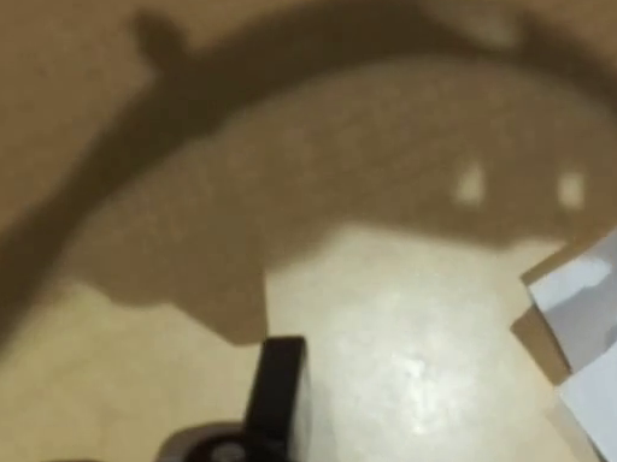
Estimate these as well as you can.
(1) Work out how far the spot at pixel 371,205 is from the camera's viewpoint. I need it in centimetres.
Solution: 18.1 centimetres
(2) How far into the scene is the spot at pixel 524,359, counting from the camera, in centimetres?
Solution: 19.2 centimetres
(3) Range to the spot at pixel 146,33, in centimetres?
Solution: 17.0 centimetres
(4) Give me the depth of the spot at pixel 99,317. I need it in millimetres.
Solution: 180 millimetres
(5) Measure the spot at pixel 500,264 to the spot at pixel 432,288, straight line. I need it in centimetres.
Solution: 1.6 centimetres
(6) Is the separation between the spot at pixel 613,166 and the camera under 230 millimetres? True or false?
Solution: True
